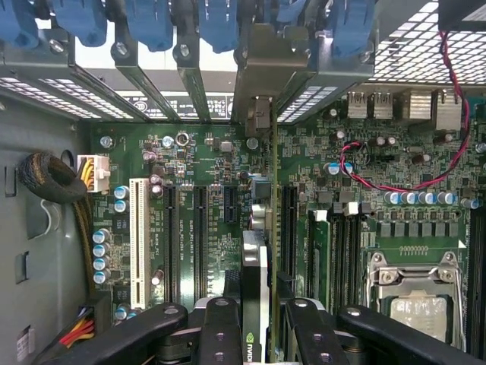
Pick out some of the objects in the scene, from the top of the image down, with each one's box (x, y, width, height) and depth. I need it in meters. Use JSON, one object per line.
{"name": "blue plastic clip", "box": [52, 0, 55, 47], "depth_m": 0.085}
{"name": "blue plastic clip", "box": [125, 0, 48, 52], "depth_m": 0.086}
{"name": "blue plastic clip", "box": [199, 0, 39, 53], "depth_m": 0.087}
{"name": "blue plastic clip", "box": [329, 0, 46, 58], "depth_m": 0.086}
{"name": "green motherboard", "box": [91, 105, 395, 216], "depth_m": 0.213}
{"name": "white power connector", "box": [77, 155, 34, 38], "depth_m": 0.183}
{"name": "white PCI slot", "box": [129, 179, 21, 130], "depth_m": 0.197}
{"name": "black PCIe slot", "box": [193, 186, 15, 115], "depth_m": 0.209}
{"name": "black PCIe slot", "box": [163, 186, 17, 117], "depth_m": 0.207}
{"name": "black PCIe slot", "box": [280, 186, 18, 93], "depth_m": 0.210}
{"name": "black PCIe slot", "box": [223, 186, 15, 38], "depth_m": 0.209}
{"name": "silver capacitor", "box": [437, 192, 18, 13], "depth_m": 0.217}
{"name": "silver capacitor", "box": [418, 192, 17, 13], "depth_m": 0.216}
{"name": "black PCIe slot", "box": [465, 208, 21, 152], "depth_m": 0.223}
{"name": "silver capacitor", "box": [92, 228, 19, 16], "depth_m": 0.200}
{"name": "silver capacitor", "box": [93, 243, 17, 15], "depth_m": 0.199}
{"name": "silver capacitor", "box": [93, 256, 17, 15], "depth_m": 0.199}
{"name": "silver capacitor", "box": [93, 268, 18, 16], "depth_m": 0.199}

